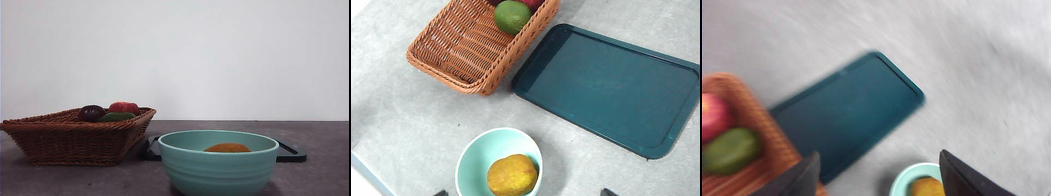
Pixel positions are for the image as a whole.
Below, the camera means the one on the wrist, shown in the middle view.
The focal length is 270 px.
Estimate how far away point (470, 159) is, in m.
0.383
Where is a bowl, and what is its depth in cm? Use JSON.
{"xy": [471, 170], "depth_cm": 38.3}
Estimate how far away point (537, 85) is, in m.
0.456
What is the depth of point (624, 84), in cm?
41.3
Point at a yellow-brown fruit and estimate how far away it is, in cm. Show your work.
Pixel: (512, 175)
Edge pixels: (488, 186), (535, 167)
Size in the image = √((535 − 488)² + (186 − 167)²) = 51 px
True size ≈ 6.8 cm
Depth = focal length × true size ÷ size in the image = 270 × 6.8 ÷ 51 = 36.0 cm
